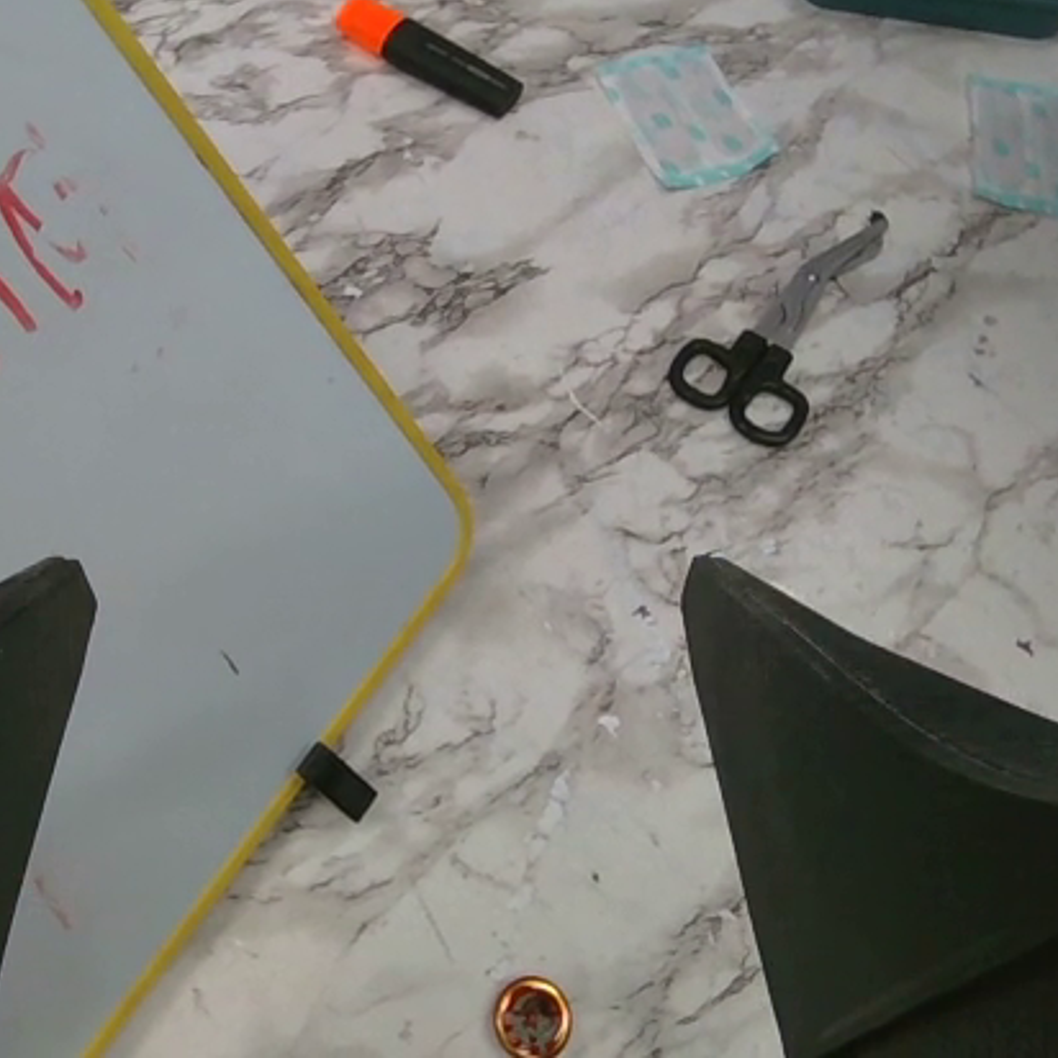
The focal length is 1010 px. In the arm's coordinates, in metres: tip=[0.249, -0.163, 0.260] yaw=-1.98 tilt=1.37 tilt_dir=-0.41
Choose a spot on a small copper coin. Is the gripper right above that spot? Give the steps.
Small copper coin: at (535, 1013)
Going straight down, the gripper lands at: (400, 826)
Error right in the picture ≈ 0.046 m
Error up in the picture ≈ -0.060 m
Picture right, in the arm's axes = (cos(yaw), sin(yaw)) = (cos(-1.98), sin(-1.98)) = (-0.398, -0.917)
Picture up, in the arm's axes = (-sin(yaw), cos(yaw)) = (0.917, -0.398)
Move = error right * picture right + error up * picture up = 0.046 * (-0.398, -0.917) + (-0.060) * (0.917, -0.398) = (-0.073, -0.018) m
New position = tip + move = (0.249, -0.163) + (-0.073, -0.018) = (0.176, -0.181) m
Distance to move = sqrt((-0.073)^2 + (-0.018)^2) = 0.075 m
Lined up (within 0.02 m)? 0.075 >= 0.02, so no
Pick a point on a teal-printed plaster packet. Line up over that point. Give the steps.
Teal-printed plaster packet: at (694, 134)
Going straight down, the gripper lands at: (400, 826)
Error right in the picture ≈ 0.144 m
Error up in the picture ≈ 0.332 m
Picture right, in the arm's axes = (cos(yaw), sin(yaw)) = (cos(-1.98), sin(-1.98)) = (-0.398, -0.917)
Picture up, in the arm's axes = (-sin(yaw), cos(yaw)) = (0.917, -0.398)
Move = error right * picture right + error up * picture up = 0.144 * (-0.398, -0.917) + 0.332 * (0.917, -0.398) = (0.247, -0.264) m
New position = tip + move = (0.249, -0.163) + (0.247, -0.264) = (0.496, -0.427) m
Distance to move = sqrt(0.247^2 + (-0.264)^2) = 0.362 m
Lined up to begin with (within 0.02 m)? 0.362 >= 0.02, so no
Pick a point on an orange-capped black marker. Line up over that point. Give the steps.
Orange-capped black marker: at (368, 24)
Going straight down, the gripper lands at: (400, 826)
Error right in the picture ≈ -0.023 m
Error up in the picture ≈ 0.393 m
Picture right, in the arm's axes = (cos(yaw), sin(yaw)) = (cos(-1.98), sin(-1.98)) = (-0.398, -0.917)
Picture up, in the arm's axes = (-sin(yaw), cos(yaw)) = (0.917, -0.398)
Move = error right * picture right + error up * picture up = -0.023 * (-0.398, -0.917) + 0.393 * (0.917, -0.398) = (0.370, -0.135) m
New position = tip + move = (0.249, -0.163) + (0.370, -0.135) = (0.619, -0.298) m
Distance to move = sqrt(0.370^2 + (-0.135)^2) = 0.394 m
Lined up to begin with (within 0.02 m)? 0.394 >= 0.02, so no
